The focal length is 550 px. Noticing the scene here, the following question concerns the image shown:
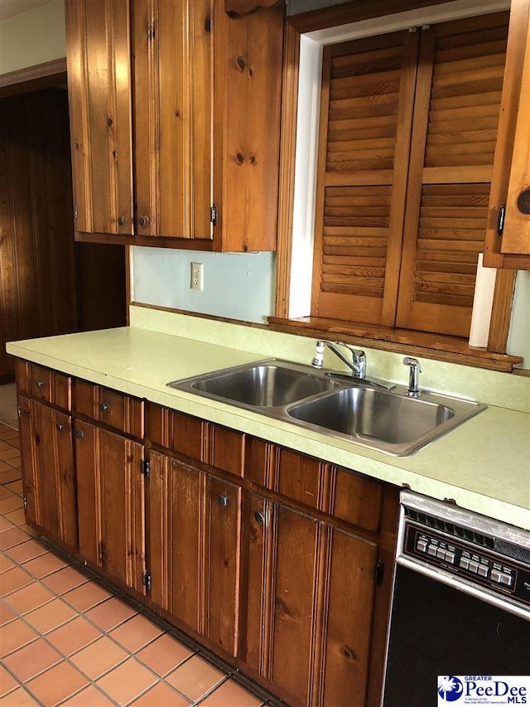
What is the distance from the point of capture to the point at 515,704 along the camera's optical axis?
1106 millimetres

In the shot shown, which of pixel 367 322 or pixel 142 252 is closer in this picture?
pixel 367 322

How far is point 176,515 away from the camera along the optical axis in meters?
1.75

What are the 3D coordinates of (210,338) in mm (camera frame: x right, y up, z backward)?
(-235, 65, -2404)

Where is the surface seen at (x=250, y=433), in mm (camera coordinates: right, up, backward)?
(-39, -214, -1491)

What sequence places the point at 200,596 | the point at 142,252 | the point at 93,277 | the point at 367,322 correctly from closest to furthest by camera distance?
the point at 200,596 < the point at 367,322 < the point at 142,252 < the point at 93,277

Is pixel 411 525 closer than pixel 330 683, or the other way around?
pixel 411 525

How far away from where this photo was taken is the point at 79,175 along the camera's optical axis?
229cm

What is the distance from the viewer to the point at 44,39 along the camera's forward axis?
113 inches

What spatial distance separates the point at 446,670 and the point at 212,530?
2.40ft

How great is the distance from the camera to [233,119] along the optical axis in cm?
182

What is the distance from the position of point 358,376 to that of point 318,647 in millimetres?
823

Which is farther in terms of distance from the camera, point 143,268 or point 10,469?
point 10,469

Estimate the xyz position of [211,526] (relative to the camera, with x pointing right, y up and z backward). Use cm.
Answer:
(-16, -52, -165)

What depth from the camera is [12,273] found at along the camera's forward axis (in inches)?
182

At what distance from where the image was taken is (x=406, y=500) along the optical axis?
1207 mm

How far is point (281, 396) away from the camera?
2029 mm

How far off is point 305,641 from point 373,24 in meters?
1.89

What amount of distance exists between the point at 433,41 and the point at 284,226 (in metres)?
0.76

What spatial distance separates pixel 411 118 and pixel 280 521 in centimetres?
135

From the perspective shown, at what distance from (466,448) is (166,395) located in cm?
86

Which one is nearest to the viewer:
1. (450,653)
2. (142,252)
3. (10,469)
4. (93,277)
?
(450,653)

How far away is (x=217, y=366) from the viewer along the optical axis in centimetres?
202
